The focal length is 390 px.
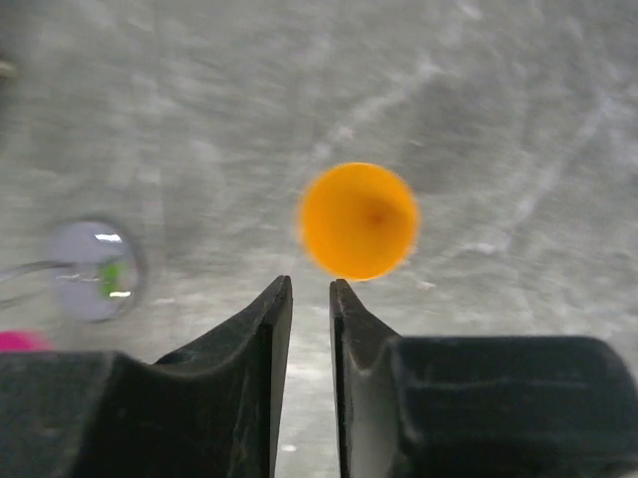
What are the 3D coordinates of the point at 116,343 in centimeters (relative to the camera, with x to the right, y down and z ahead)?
(-29.2, 14.8, 53.9)

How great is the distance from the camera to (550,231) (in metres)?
0.391

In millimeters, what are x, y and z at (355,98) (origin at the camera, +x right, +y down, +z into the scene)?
(32, -152, 431)

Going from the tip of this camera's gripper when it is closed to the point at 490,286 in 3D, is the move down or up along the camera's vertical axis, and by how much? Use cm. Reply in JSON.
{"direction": "down", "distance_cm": 3.6}

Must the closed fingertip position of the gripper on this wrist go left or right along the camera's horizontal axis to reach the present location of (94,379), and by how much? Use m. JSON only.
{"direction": "left", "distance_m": 0.017}

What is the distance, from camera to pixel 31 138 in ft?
1.811

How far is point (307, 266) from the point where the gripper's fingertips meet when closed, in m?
0.311

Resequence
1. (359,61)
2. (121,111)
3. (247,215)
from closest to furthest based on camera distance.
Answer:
(359,61), (247,215), (121,111)

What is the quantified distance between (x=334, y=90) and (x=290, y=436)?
41.6 cm

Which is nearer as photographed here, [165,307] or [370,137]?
[370,137]

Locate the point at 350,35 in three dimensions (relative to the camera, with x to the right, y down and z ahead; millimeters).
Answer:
(26, -221, 428)

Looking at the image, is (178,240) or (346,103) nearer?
(346,103)

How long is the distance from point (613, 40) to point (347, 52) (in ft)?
0.841

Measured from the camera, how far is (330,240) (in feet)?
0.989

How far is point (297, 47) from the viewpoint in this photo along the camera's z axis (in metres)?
0.444

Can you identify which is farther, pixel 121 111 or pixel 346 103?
pixel 121 111

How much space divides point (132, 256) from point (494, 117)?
465 millimetres

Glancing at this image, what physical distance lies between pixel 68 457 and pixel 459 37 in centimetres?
45.8

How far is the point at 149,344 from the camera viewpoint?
0.525m

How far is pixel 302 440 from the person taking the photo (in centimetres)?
47.7

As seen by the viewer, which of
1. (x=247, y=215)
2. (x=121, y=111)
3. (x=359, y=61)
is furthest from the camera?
(x=121, y=111)

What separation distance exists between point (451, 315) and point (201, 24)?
449 mm

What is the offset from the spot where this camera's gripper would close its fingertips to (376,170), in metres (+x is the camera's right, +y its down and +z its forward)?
(0.037, -0.062, 0.118)

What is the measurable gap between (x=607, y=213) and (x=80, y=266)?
2.039ft

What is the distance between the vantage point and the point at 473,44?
15.62 inches

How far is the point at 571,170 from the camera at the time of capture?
38.2cm

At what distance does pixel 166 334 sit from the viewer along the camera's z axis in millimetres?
517
